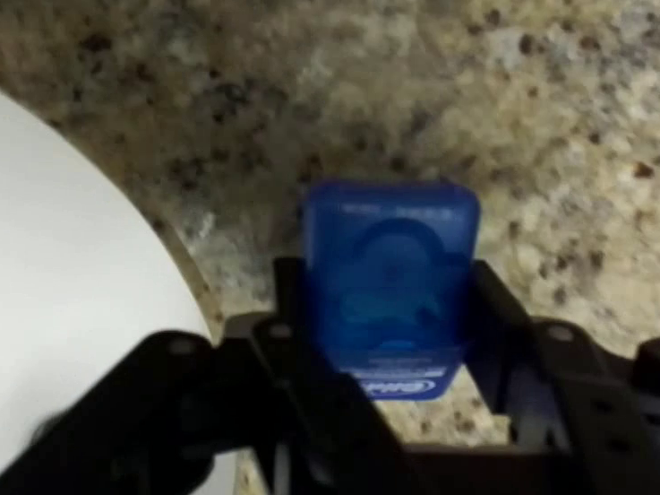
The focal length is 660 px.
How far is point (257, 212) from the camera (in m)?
0.188
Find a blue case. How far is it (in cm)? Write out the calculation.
Pixel: (389, 232)
Edge pixels: (390, 398), (392, 184)
Span in pixels = sqrt((392 - 390)^2 + (398 - 184)^2) = 214 px
True span ≈ 5.3 cm
Distance from the camera = focal length * true span / span in pixels = 660 * 5.3 / 214 = 16.3 cm
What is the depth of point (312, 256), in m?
0.155
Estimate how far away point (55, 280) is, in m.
0.192
